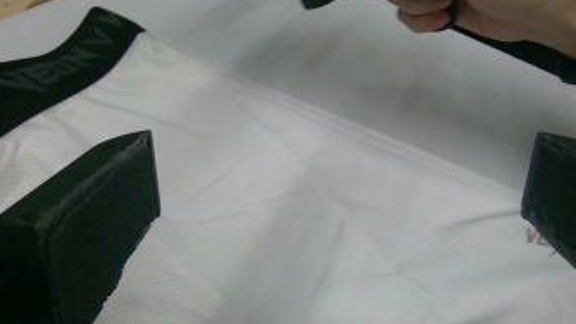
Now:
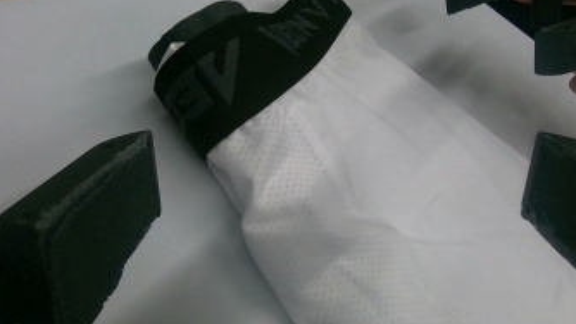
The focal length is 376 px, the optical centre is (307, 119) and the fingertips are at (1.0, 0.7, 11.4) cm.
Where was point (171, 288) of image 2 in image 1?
out of view
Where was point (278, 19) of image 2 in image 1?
[44, 60]
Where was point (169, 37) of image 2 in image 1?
out of view
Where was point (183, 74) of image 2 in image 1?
out of view
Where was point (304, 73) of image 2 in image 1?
[49, 105]
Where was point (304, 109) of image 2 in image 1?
[45, 137]
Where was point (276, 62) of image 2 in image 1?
[3, 105]
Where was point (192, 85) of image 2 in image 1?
out of view
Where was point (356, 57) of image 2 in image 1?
[146, 71]
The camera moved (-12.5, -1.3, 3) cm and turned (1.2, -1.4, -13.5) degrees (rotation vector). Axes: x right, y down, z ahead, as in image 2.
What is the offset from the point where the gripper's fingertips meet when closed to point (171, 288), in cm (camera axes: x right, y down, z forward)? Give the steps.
Same point in image 1: out of view, so can't triangulate
Depth ≈ 12.4 cm
Right of the camera = (x − centre x) × depth / focal length = (171 − 307) × 12.4 / 376 = -4.5 cm
Down from the camera = (y − centre y) × depth / focal length = (288 − 119) × 12.4 / 376 = 5.6 cm
Offset = (right, down, depth) − fingertips = (-4.5, 5.6, 12.4) − (1.0, 0.7, 11.4) = (-5.5, 4.9, 1.0) cm
Between the fingers? no
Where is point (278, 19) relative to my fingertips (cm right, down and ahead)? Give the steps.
Same point in image 1: (44, 60)
Lens distortion: small
With the camera's turn undone = (44, 60) rotated by (-1.2, 1.4, 13.5) degrees = (78, 11)
Parallax in x = 78 − 278 = -200 px
Pixels from centre = 78 − 307 = -229 px
Depth = (focal length × move right − pixels from centre × move ahead) / parallax = (376 × (-12.5) − (-229) × 3) / (-200) = (-4700 − (-687)) / (-200) = -4013 / (-200) = 20.1 cm
Right of the camera = (x − centre x) × depth / focal length = (278 − 307) × 20.1 / 376 = -1.6 cm
Down from the camera = (y − centre y) × depth / focal length = (19 − 119) × 20.1 / 376 = -5.3 cm
Offset = (right, down, depth) − fingertips = (-1.6, -5.3, 20.1) − (1.0, 0.7, 11.4) = (-2.6, -6.0, 8.7) cm
Between the fingers? no
